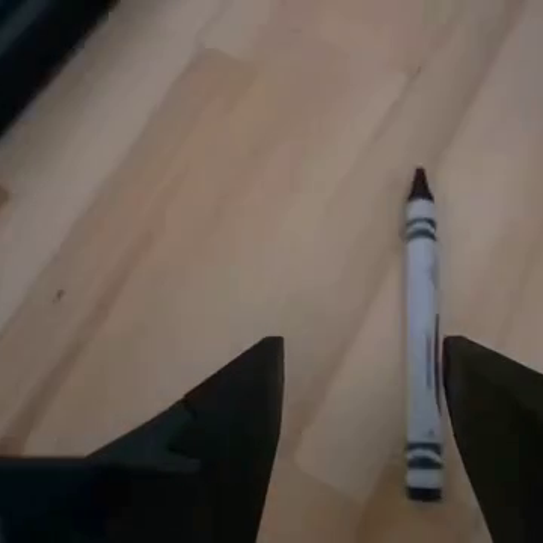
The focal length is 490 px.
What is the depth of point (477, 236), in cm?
14.1
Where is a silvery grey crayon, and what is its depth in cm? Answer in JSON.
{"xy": [424, 432], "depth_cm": 12.5}
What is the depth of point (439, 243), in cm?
14.1
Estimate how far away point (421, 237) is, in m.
0.141
